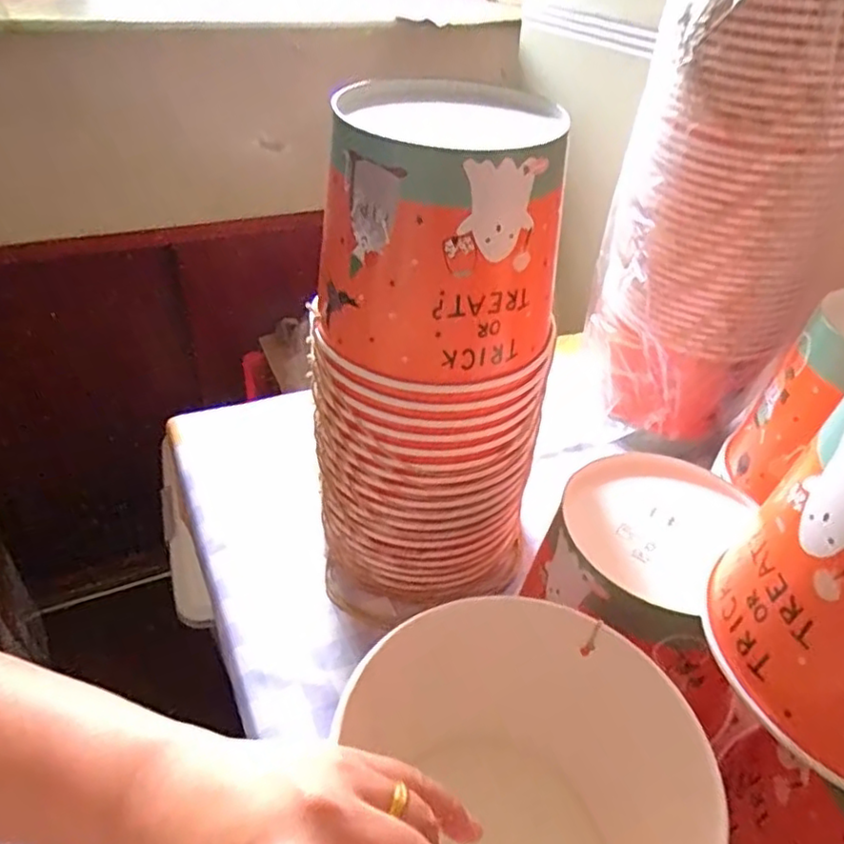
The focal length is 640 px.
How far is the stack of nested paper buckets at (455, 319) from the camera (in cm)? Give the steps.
Opposite edges: (428, 79), (393, 626)
Physical span ≈ 37.7 cm
Apparent span = √((428 − 393)² + (626 − 79)²) = 548 px
Distance = focal length × physical span ÷ apparent span = 640 × 37.7 ÷ 548 = 44.0 cm
